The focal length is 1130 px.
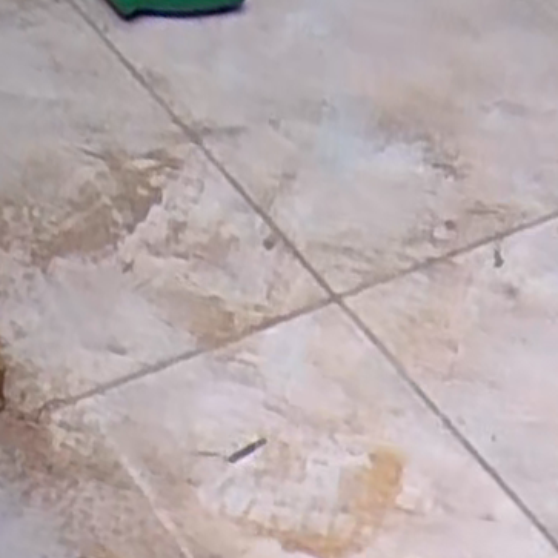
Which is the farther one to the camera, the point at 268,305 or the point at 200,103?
the point at 200,103

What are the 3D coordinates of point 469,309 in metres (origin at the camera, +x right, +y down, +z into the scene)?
(0.125, 0.021, 0.755)

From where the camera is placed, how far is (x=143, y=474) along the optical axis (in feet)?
2.063

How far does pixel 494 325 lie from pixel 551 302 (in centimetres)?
5.2

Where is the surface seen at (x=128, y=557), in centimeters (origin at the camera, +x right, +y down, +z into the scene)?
(-8.0, 14.7, 59.0)

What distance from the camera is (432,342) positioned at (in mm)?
732

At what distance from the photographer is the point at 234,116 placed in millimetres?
877

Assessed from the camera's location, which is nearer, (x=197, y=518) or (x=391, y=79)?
(x=197, y=518)

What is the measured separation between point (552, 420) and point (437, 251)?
6.18 inches

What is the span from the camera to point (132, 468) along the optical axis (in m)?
0.630

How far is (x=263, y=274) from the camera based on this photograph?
755 millimetres

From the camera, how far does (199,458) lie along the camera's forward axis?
0.640 metres

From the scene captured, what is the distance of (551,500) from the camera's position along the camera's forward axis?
0.653 meters

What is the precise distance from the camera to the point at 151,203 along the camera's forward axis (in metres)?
0.794

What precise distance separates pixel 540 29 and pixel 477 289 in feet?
1.171

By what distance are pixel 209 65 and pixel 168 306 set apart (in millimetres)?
281

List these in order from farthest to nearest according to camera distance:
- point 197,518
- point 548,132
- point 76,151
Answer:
point 548,132
point 76,151
point 197,518

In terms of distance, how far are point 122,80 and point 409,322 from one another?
12.59 inches

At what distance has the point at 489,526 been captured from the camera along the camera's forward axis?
633mm

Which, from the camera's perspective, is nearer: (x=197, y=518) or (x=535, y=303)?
(x=197, y=518)

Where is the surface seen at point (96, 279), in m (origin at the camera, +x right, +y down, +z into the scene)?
(-0.121, 0.000, 0.738)

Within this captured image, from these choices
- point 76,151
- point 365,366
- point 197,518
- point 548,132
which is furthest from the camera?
point 548,132

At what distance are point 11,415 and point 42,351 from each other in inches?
2.10
